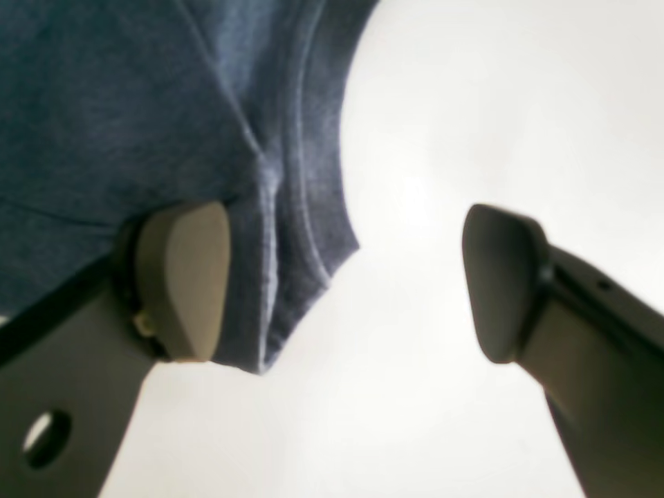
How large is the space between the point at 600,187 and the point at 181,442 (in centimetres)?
24.4

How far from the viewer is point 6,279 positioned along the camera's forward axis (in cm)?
11.9

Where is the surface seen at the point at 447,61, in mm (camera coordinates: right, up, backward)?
(51, 84, -167)

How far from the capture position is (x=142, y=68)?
11.0 centimetres

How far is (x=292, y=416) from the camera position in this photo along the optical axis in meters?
0.19

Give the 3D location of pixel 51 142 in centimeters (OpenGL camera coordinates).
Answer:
(-8.2, 3.1, -11.2)

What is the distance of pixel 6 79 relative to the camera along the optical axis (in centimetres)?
10.8

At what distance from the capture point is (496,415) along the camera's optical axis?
209mm

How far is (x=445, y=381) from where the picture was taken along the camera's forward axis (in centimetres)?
19.9

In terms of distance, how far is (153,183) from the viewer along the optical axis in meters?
0.12

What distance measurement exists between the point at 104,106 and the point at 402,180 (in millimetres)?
117

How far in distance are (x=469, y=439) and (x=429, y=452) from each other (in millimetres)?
24

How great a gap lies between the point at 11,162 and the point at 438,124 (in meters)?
0.16

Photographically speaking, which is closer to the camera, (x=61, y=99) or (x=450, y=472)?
(x=61, y=99)

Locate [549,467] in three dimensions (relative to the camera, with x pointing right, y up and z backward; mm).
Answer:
(131, -131, -223)

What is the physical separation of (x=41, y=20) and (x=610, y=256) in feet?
0.86

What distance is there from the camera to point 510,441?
0.21 meters

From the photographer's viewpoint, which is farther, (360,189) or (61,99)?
(360,189)

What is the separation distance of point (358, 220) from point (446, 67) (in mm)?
79

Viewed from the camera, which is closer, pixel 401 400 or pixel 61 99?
pixel 61 99

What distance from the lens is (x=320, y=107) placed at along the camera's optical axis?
0.404ft
